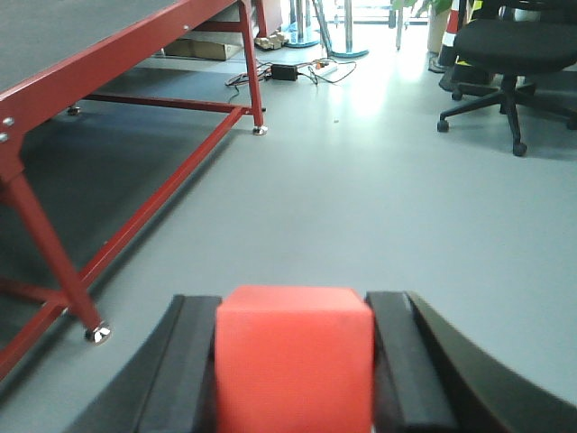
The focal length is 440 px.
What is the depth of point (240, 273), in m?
1.537
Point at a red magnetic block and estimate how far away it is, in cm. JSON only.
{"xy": [293, 346], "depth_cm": 9.0}
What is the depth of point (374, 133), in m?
2.221
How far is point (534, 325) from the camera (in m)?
1.278
